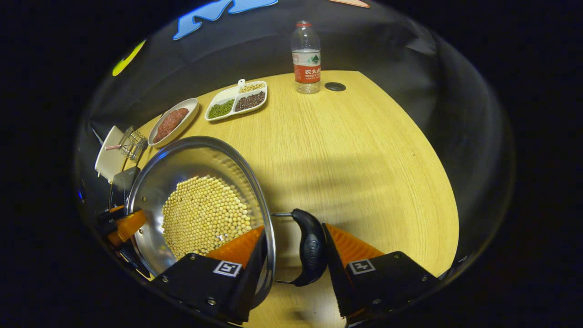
Prompt: The spot at [248, 202] and the spot at [353, 241]: which one is nearer to the camera?
Response: That's the spot at [353, 241].

Prompt: Tell me how far into the scene the spot at [343, 214] sits, measured from the camera. No need to be exact.
Response: That's 165 mm.

Prompt: How far are the spot at [367, 81] and the spot at [353, 241] from each other? No need to be exact.
Response: The distance is about 480 mm.

Prompt: Where along the depth axis is the spot at [367, 81], counting from the camera? No need to be exact.
Response: I'd estimate 338 mm.

